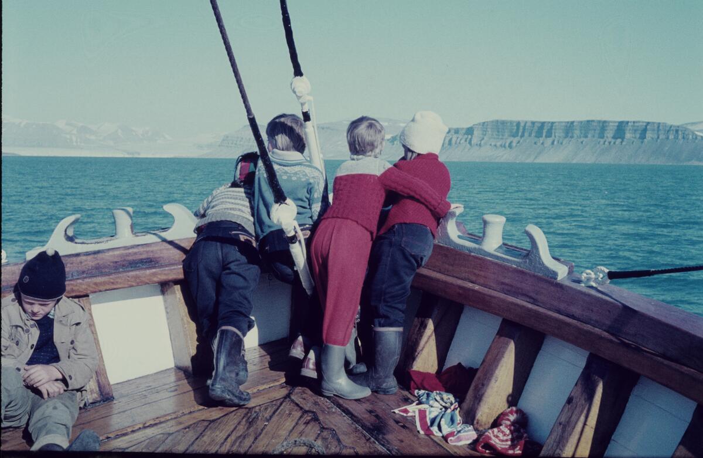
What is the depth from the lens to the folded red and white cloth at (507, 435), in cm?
273.3
